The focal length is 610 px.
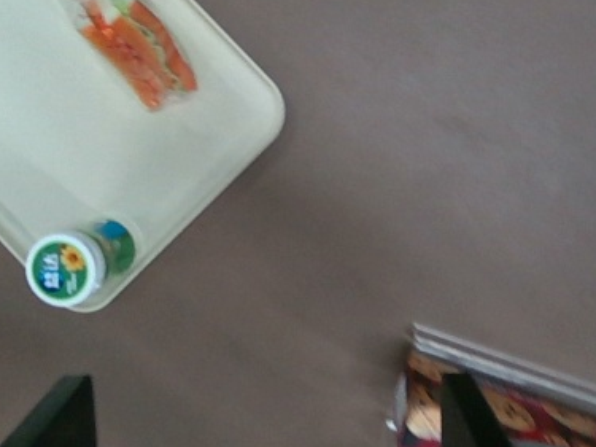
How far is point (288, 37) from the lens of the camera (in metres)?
0.488

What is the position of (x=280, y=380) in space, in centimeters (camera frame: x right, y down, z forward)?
(-1.5, 13.3, 53.5)

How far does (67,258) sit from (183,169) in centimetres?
11.8

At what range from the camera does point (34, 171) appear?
0.534m

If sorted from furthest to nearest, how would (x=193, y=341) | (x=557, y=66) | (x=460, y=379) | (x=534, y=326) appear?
(x=193, y=341), (x=534, y=326), (x=557, y=66), (x=460, y=379)

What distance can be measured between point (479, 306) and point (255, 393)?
0.668 feet

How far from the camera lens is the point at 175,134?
50.9 centimetres

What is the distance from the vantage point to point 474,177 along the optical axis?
487 mm

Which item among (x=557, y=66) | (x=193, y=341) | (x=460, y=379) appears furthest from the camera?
(x=193, y=341)

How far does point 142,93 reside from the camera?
1.599 feet

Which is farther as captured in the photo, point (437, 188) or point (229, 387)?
point (229, 387)

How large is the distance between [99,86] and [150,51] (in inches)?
2.92

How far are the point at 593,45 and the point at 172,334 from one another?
419mm

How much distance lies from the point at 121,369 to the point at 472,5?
42.7cm

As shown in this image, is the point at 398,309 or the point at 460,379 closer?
the point at 460,379

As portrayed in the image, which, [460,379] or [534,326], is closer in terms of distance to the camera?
[460,379]

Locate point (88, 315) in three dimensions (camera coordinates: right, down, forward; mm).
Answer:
(-184, 80, 549)

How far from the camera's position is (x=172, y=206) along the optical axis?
20.42 inches

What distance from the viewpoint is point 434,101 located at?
48.1cm

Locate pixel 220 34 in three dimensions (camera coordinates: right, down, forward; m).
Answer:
(-0.064, -0.155, 0.491)

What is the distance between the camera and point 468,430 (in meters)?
0.114

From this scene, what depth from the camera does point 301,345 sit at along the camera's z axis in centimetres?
52.8

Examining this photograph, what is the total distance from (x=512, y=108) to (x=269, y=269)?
0.237 metres
